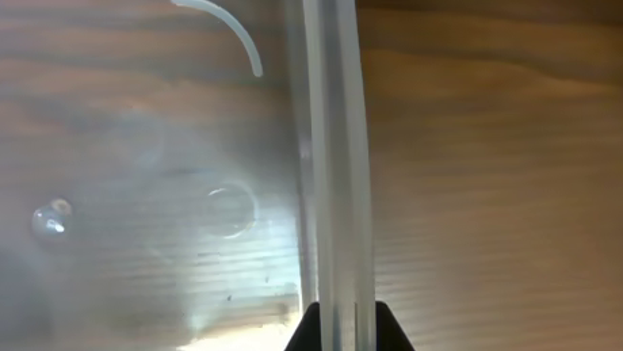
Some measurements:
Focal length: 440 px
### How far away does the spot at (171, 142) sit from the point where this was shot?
approx. 158 mm

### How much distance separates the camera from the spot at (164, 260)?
approx. 165 mm

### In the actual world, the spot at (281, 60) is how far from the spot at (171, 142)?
approx. 48 mm

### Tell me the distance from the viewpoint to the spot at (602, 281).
approx. 168 mm

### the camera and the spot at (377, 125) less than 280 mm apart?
yes

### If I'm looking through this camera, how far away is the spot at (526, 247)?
approx. 165 mm

